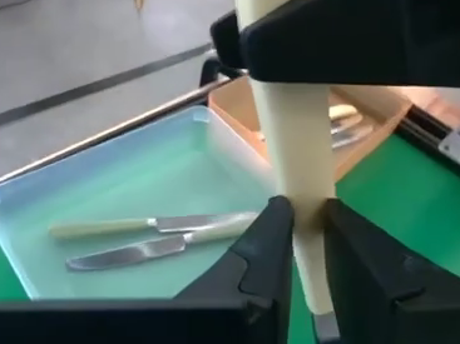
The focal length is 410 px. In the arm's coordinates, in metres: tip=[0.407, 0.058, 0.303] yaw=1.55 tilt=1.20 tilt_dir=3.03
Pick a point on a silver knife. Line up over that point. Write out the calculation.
Silver knife: pixel (187, 223)
Spot straight below the gripper: (308, 216)
Error right in the image ≈ -0.036 m
Error up in the image ≈ 0.207 m
Image right, in the arm's axes = (cos(yaw), sin(yaw)) = (cos(1.55), sin(1.55)) = (0.021, 1.000)
Image up, in the arm's axes = (-sin(yaw), cos(yaw)) = (-1.000, 0.021)
Move = error right · image right + error up · image up = -0.036 · (0.021, 1.000) + 0.207 · (-1.000, 0.021) = (-0.208, -0.032) m
New position = tip + move = (0.407, 0.058) + (-0.208, -0.032) = (0.199, 0.026) m
Distance to move = √((-0.208)² + (-0.032)²) = 0.210 m
Already lined up (within 0.02 m)? 0.210 ≥ 0.02, so no
